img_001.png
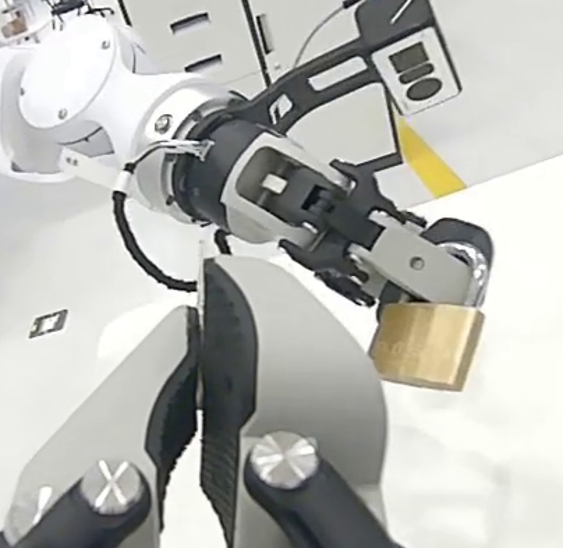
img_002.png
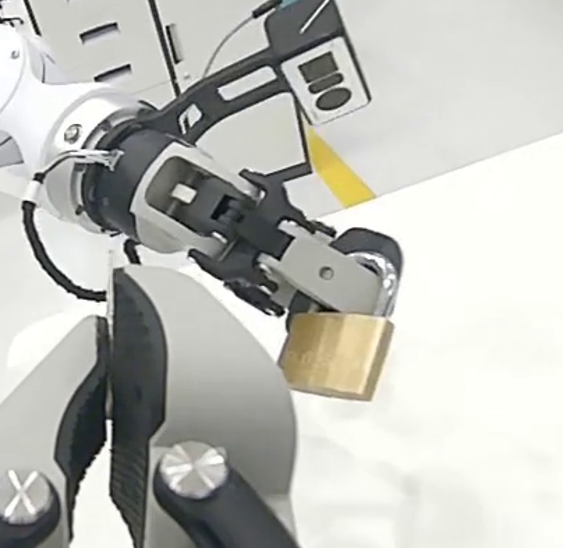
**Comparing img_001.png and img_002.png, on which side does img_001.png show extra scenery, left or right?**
Left

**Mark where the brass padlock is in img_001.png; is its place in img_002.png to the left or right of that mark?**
Left

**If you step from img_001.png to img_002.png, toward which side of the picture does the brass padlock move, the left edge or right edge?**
Left edge

